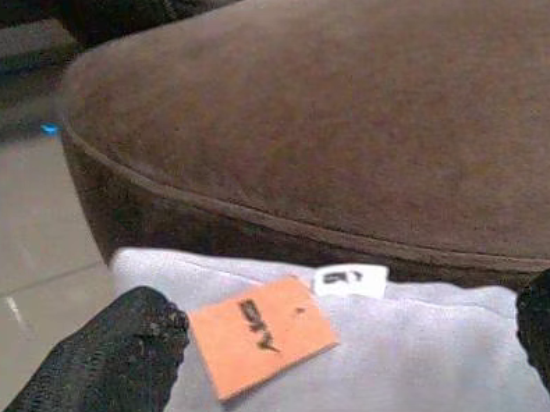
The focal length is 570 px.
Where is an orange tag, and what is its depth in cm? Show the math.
Pixel: (266, 330)
Endpoints: (203, 358), (315, 305)
Span in the image = sqrt((315 - 203)**2 + (358 - 305)**2) = 124 px
Actual span ~ 5.0 cm
Depth = focal length * actual span / span in the image = 570 * 5.0 / 124 = 23.0 cm
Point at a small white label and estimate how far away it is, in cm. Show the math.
Pixel: (343, 279)
Endpoints: (313, 278), (386, 282)
Span in the image = sqrt((386 - 313)**2 + (282 - 278)**2) = 73 px
Actual span ~ 3.2 cm
Depth = focal length * actual span / span in the image = 570 * 3.2 / 73 = 25.0 cm
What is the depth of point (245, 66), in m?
0.342
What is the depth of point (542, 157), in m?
0.258
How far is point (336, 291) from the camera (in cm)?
23.9
